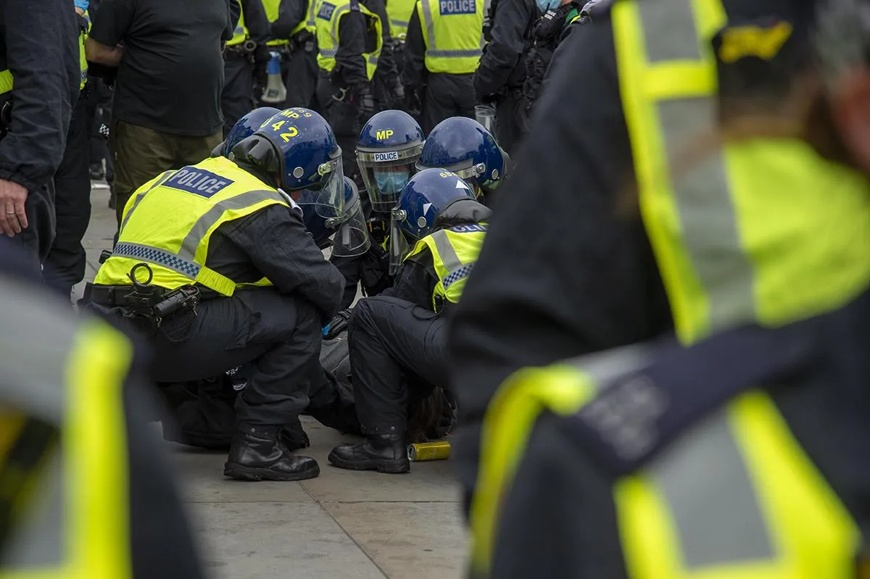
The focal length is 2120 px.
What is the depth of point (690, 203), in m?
3.378
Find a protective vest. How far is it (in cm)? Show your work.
Pixel: (654, 494)
Opposite edges: (492, 405), (858, 535)
Span in the image = √((858 − 492)² + (535 − 405)²) = 388 px
True span ≈ 58.2 cm
Distance from the camera = focal length × true span ÷ span in the image = 2120 × 58.2 ÷ 388 = 318.0 cm
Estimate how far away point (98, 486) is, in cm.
319.0
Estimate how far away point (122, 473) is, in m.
3.217
